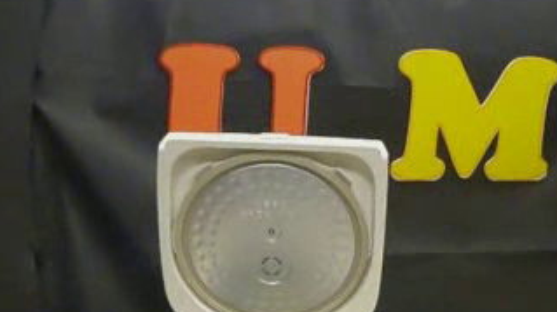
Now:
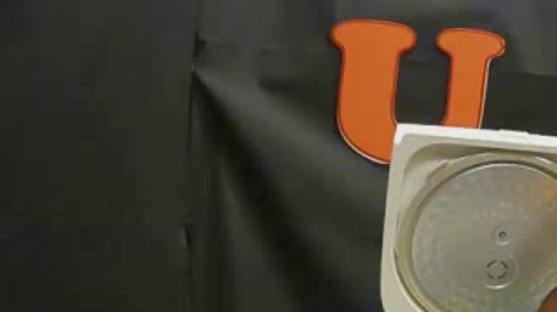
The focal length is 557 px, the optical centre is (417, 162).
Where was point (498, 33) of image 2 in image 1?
[318, 49]
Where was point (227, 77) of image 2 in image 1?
[64, 105]
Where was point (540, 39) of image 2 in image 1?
[360, 52]
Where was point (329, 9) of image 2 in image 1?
[158, 35]
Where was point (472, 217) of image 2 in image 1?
[241, 216]
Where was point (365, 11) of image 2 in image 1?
[192, 35]
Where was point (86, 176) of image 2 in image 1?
out of view
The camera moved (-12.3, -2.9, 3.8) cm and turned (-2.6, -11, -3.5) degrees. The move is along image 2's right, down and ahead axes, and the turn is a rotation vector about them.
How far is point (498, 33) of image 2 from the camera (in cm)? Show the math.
In image 1: (318, 49)
Lens distortion: too large to triangulate
Depth by eye: about 97.4 cm
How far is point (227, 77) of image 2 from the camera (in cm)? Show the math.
In image 1: (64, 105)
Lens distortion: too large to triangulate
Depth by eye: about 95.7 cm
